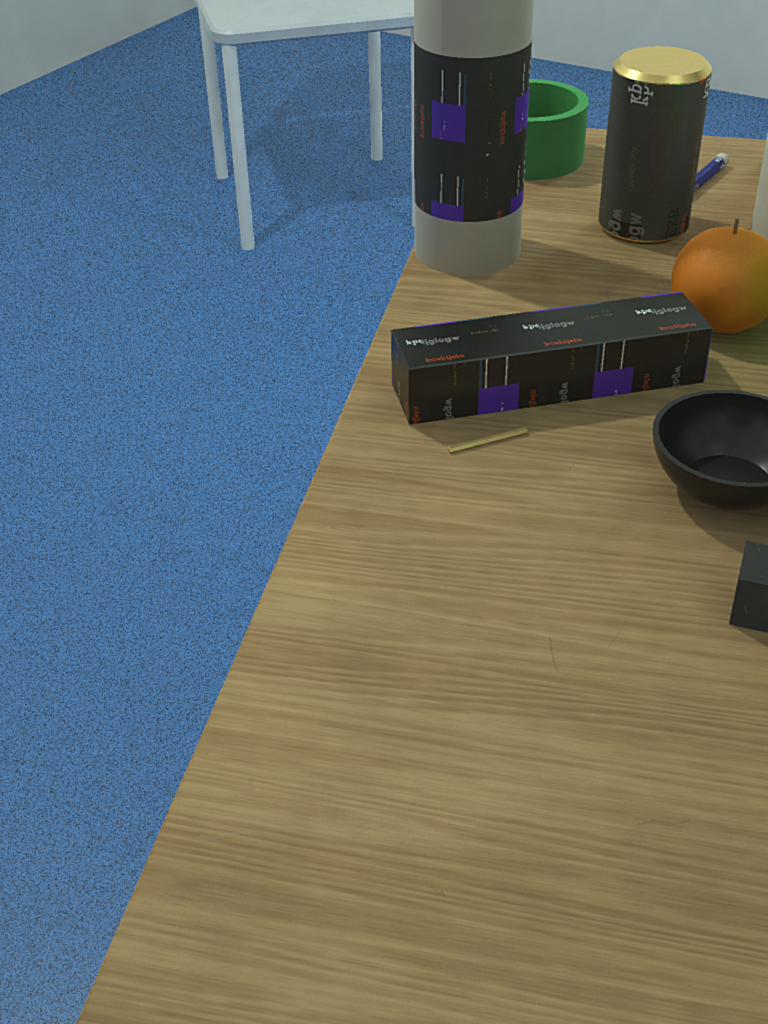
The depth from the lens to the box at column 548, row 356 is 71.2cm.
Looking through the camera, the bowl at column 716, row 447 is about 68.7cm away.
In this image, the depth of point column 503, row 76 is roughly 77.9cm.
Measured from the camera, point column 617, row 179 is 87.1cm away.
